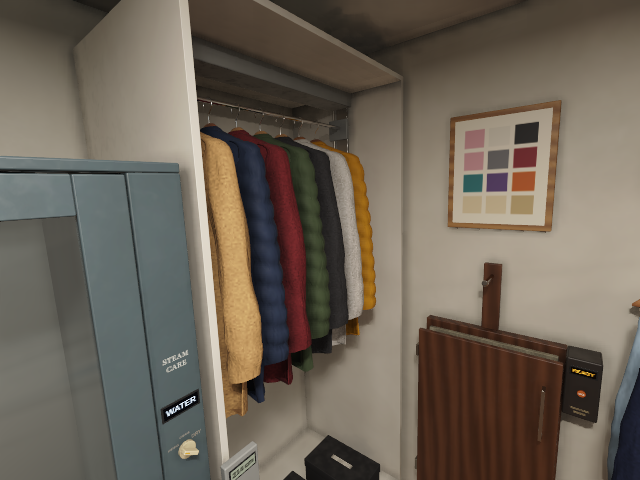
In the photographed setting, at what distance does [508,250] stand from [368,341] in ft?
2.51

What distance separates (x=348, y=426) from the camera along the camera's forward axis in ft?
5.76

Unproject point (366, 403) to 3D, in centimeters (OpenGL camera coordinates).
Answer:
(23.9, -84.1, -165.4)

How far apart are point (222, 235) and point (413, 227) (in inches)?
35.31

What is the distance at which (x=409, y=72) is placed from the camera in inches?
51.75

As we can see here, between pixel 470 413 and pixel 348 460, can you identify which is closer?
pixel 470 413

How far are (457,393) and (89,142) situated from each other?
155.7cm

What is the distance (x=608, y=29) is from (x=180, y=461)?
159.2 centimetres

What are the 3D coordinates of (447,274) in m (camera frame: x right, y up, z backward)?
(0.530, -0.143, -1.335)

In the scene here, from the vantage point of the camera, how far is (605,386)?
1060 millimetres

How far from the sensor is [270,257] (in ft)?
2.80

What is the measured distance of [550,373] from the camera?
1045mm

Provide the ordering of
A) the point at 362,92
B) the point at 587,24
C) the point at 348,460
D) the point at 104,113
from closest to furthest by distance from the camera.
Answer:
the point at 104,113, the point at 587,24, the point at 362,92, the point at 348,460

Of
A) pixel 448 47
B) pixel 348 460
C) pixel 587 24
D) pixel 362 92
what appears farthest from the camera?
pixel 348 460

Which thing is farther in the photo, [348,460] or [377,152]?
[348,460]

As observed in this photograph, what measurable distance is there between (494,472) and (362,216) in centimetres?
108.1

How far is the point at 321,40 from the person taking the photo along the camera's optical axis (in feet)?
3.04

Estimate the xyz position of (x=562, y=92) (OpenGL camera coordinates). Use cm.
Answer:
(77.1, 46.9, -102.2)

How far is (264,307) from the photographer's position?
0.88 metres

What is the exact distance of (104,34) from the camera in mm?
812

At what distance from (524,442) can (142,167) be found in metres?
1.44

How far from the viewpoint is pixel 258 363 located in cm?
83.2

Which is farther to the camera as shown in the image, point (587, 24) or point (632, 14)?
point (587, 24)
